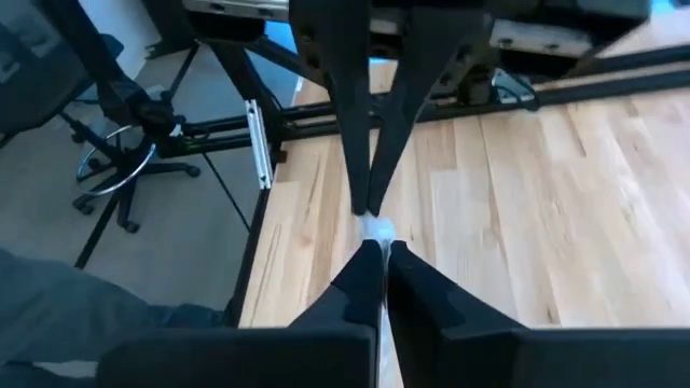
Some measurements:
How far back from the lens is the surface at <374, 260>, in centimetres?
8.9 centimetres
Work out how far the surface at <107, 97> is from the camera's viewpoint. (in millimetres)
610 millimetres
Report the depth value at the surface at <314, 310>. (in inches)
2.5 inches
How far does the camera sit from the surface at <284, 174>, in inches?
24.2 inches
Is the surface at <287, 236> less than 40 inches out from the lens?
yep
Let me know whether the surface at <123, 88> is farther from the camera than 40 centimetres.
yep
